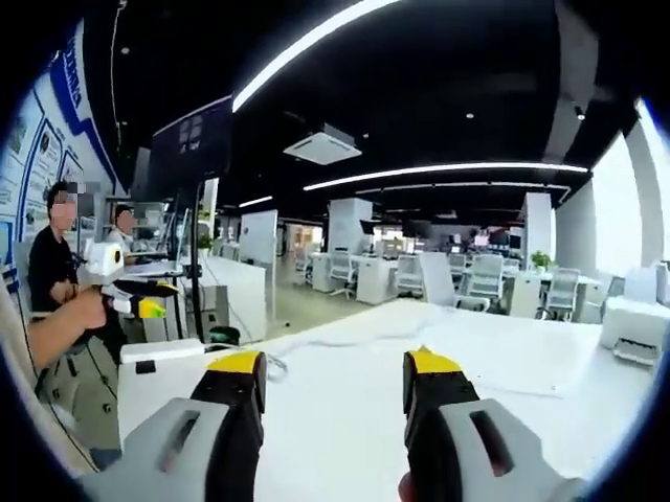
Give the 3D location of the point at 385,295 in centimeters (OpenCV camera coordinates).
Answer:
(93.5, 74.8, 389.6)

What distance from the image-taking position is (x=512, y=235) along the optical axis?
13.124ft

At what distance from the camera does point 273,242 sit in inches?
91.87

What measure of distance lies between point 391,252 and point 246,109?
3848mm

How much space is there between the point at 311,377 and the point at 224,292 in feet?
5.354

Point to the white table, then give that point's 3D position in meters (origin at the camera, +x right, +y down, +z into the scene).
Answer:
(347, 418), at (0.020, 0.262, 0.279)

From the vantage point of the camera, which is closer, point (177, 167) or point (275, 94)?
point (177, 167)

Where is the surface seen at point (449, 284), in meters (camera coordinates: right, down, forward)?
(0.854, 0.226, 1.465)

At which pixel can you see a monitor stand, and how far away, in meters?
(197, 235), 0.897 meters

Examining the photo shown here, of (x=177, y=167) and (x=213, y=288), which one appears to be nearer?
(x=177, y=167)

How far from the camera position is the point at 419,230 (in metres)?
4.219

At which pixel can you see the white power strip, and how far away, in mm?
(162, 350), 354 mm

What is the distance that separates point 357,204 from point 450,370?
16.194ft

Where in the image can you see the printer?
[635, 326]

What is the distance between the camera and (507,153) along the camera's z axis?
2636 millimetres

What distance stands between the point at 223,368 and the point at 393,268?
13.573 feet

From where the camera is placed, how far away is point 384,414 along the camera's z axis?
28.6 cm

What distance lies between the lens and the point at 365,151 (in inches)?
146.12

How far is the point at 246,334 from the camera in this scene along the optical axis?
6.290 feet

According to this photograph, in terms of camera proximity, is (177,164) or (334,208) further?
(334,208)

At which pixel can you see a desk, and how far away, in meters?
(225, 274), 1.830 meters

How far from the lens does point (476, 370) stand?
1.252 ft
